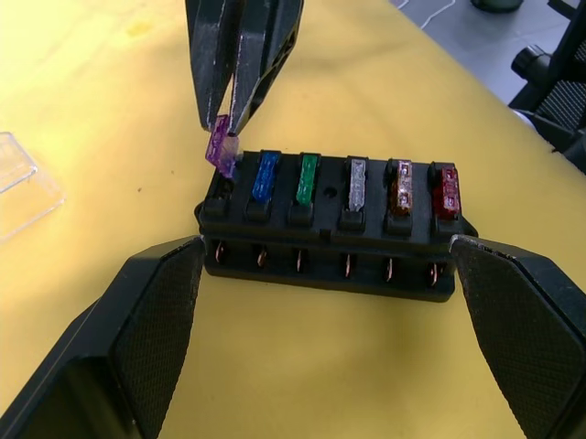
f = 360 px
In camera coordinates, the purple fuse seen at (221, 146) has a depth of 0.119 meters.
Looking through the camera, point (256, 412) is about 0.113 meters away.
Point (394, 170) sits 0.127 meters from the camera.
